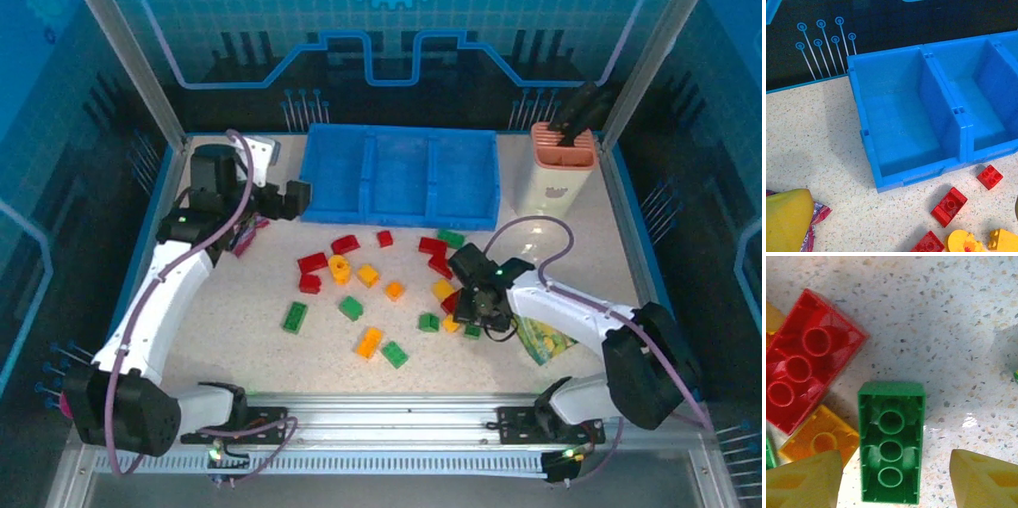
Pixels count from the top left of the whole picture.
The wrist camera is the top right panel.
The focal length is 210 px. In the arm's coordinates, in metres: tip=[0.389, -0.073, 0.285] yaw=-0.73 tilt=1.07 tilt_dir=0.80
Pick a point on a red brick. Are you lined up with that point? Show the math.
Red brick: pixel (949, 206)
Where the gripper would land if it went straight down: (900, 245)
Gap right in the image ≈ 0.080 m
Gap up in the image ≈ 0.058 m
Image right, in the arm's axes = (cos(yaw), sin(yaw)) = (cos(-0.73), sin(-0.73)) = (0.745, -0.667)
Image up, in the arm's axes = (-sin(yaw), cos(yaw)) = (0.667, 0.745)
Move = gap right · image right + gap up · image up = 0.080 · (0.745, -0.667) + 0.058 · (0.667, 0.745) = (0.098, -0.010) m
Target = tip + move = (0.389, -0.073) + (0.098, -0.010) = (0.487, -0.083) m
Distance to move = √(0.098² + (-0.010)²) = 0.099 m
Lined up (within 0.02 m)? 0.099 ≥ 0.02, so no
